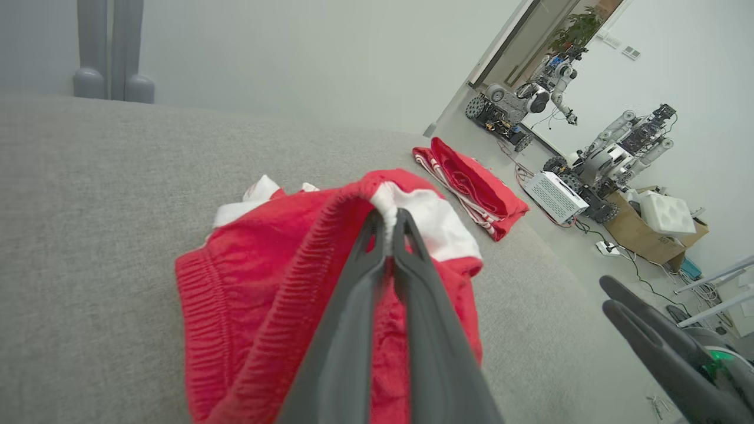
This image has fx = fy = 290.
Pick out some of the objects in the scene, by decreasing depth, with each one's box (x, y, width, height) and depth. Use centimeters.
1. green potted plant: [549, 6, 55, 48]; 327.5 cm
2. wheeled robot: [465, 47, 122, 104]; 269.1 cm
3. wheeled robot: [543, 104, 134, 119]; 215.1 cm
4. cardboard box: [604, 192, 105, 79]; 201.6 cm
5. white plastic container: [640, 193, 56, 44]; 192.1 cm
6. white metal box: [524, 171, 64, 53]; 185.1 cm
7. white power strip: [596, 241, 25, 15]; 178.0 cm

